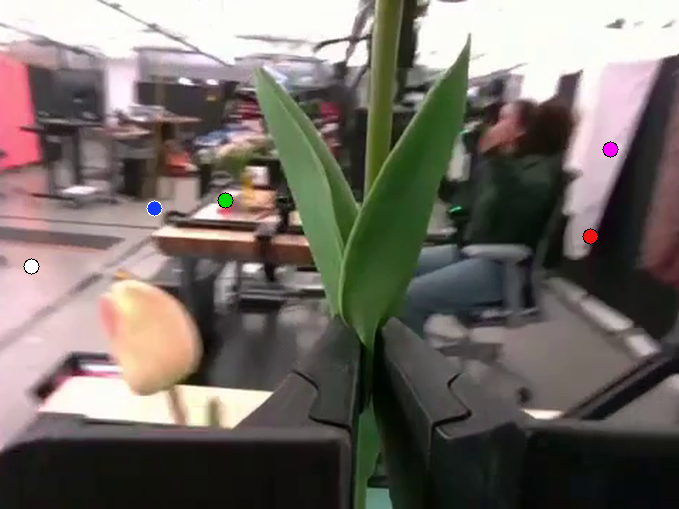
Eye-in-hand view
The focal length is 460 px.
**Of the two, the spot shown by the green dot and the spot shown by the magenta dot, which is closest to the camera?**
The spot shown by the green dot.

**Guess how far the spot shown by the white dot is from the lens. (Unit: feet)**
About 10.1 ft.

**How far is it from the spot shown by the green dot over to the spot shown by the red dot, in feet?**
About 8.6 ft.

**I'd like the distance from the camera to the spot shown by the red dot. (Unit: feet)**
About 10.6 ft.

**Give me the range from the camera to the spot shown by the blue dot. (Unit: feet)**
About 15.7 ft.

